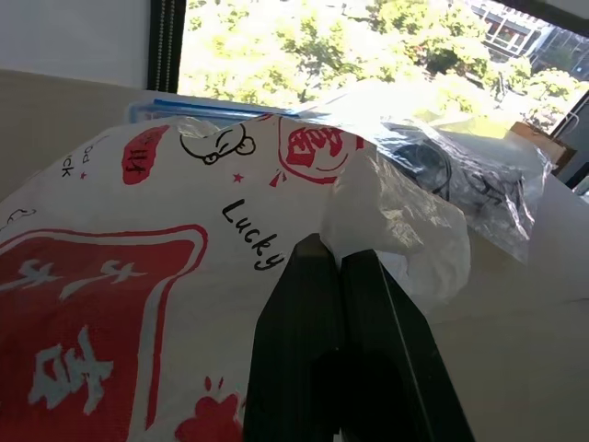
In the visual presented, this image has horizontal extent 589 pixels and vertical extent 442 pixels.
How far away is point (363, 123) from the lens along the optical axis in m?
0.47

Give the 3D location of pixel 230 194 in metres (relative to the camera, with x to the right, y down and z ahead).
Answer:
(-0.025, -0.010, 0.137)

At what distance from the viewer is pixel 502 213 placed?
46.3 centimetres

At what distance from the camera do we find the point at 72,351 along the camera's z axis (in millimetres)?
120

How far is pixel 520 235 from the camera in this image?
48.5 centimetres

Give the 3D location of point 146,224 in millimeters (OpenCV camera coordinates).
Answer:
(-60, 1, 146)

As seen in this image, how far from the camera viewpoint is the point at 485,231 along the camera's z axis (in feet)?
1.55

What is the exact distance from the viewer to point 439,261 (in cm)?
10.7

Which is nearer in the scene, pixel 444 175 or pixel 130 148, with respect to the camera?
pixel 130 148

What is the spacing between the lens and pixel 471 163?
1.453 feet

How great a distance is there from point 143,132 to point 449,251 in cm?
13.9

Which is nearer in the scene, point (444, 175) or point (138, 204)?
point (138, 204)

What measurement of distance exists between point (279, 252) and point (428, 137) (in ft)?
1.29

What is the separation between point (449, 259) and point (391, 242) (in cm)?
3.1

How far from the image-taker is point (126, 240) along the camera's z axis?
14.5cm

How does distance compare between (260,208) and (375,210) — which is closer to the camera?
(375,210)

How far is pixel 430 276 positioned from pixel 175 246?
0.299ft

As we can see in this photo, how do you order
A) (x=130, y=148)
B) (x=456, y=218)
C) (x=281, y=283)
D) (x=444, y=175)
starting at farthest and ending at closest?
(x=444, y=175) → (x=130, y=148) → (x=456, y=218) → (x=281, y=283)

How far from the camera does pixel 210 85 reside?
1.20m

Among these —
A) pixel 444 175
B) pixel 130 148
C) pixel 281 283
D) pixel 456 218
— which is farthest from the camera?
pixel 444 175

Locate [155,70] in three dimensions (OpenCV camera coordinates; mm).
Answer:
(-295, -316, 753)
